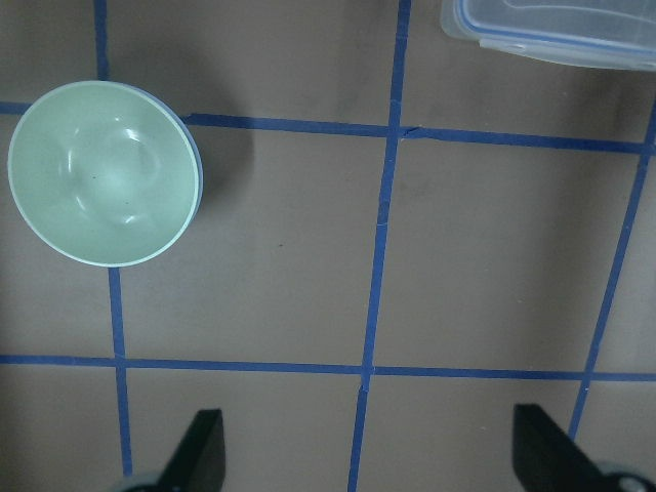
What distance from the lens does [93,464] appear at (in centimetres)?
51.0

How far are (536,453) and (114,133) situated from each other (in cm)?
38.6

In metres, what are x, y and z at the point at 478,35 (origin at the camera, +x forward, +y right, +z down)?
(0.329, 0.102, -0.146)

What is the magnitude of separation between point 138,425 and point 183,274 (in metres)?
0.180

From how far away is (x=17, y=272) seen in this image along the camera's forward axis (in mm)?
443

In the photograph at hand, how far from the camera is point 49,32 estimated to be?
382 millimetres

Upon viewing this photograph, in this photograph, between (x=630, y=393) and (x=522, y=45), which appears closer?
(x=522, y=45)

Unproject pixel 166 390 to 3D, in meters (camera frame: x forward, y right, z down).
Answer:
(0.487, -0.167, 0.147)

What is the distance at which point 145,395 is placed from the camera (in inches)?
19.20

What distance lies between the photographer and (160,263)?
0.448m

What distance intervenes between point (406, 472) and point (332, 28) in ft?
1.525

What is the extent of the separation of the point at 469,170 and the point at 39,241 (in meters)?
0.398

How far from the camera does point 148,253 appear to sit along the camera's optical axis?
38.0 centimetres

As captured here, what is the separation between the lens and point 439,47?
40.0 cm

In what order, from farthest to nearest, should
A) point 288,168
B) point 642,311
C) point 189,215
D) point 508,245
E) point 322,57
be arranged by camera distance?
point 642,311 > point 508,245 > point 288,168 > point 322,57 > point 189,215

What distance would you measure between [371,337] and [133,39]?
0.342 m

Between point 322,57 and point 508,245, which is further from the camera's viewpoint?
point 508,245

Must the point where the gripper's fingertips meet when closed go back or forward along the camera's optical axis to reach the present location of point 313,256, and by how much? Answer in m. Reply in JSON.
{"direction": "forward", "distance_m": 0.291}

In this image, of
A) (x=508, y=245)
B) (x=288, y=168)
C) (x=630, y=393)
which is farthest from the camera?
(x=630, y=393)

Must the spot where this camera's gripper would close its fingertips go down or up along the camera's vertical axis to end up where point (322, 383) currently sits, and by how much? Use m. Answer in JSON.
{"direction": "down", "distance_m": 0.085}

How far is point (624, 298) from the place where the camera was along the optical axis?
482mm

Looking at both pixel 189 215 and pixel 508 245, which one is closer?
pixel 189 215

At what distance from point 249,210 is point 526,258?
26.8cm

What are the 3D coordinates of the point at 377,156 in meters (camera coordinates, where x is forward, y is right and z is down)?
(0.425, 0.042, -0.080)

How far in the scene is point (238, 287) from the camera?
45.7cm

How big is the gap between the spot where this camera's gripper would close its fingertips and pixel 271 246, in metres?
0.299

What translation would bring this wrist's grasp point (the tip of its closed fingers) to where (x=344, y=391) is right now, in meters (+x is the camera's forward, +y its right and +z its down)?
(0.338, 0.004, 0.094)
